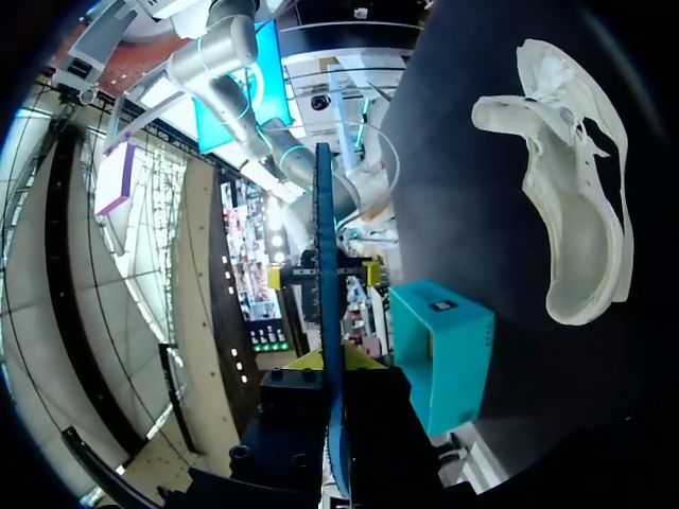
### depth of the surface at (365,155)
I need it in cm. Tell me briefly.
477 cm or so.

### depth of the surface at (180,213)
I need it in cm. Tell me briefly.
504 cm or so.

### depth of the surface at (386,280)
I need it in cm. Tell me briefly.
257 cm or so.

